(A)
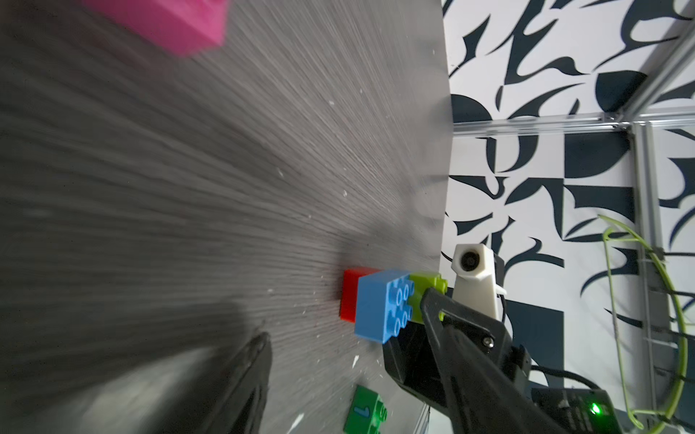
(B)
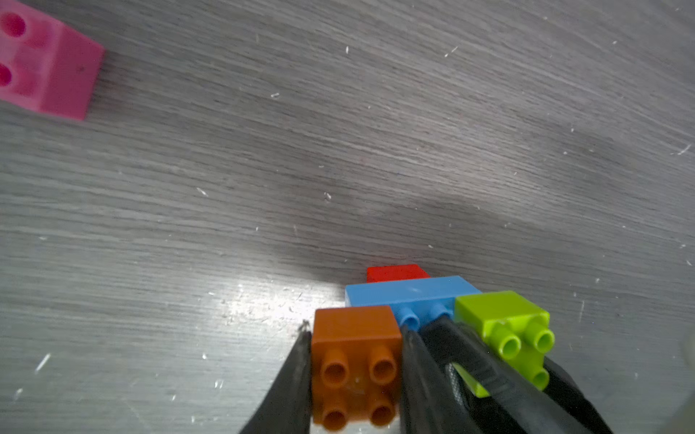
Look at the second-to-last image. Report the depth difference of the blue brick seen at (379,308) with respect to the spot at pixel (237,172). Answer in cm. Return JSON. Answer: {"value_cm": 4.9}
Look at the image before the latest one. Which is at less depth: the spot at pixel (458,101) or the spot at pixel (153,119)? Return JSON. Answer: {"value": "spot at pixel (153,119)"}
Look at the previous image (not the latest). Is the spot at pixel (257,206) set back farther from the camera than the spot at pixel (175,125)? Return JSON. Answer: {"value": true}
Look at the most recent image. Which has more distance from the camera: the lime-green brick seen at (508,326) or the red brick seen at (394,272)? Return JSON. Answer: {"value": "red brick"}
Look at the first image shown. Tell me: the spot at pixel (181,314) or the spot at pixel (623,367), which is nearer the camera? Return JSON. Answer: {"value": "spot at pixel (181,314)"}
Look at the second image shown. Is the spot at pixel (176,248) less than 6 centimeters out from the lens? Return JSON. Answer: {"value": false}
